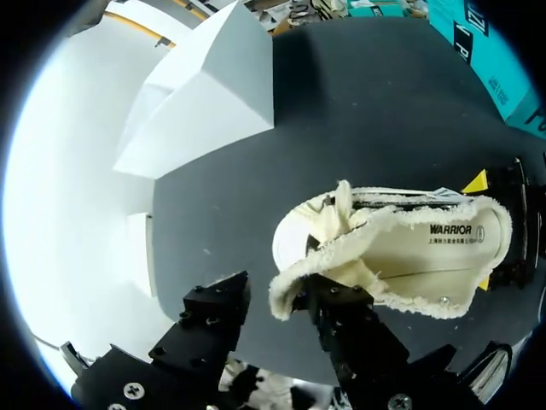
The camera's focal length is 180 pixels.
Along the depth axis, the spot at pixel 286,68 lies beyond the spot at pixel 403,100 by 89 millimeters.
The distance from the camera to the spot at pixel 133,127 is 326 millimeters.
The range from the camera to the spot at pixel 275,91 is 250 millimeters.
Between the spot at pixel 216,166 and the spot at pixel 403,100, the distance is 305 millimeters.
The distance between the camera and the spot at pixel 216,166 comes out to 291 millimeters.
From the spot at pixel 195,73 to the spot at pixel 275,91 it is 162 millimeters.
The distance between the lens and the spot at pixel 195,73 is 121 millimeters.
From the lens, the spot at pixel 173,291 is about 335 millimeters away.
